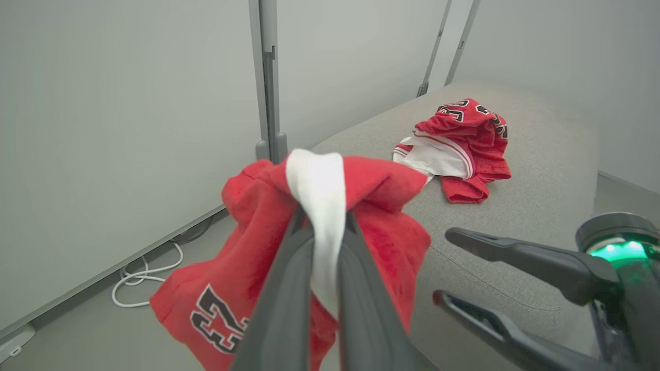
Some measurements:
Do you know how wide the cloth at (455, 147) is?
About 6.7 inches

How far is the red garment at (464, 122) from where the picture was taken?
About 16.1 inches

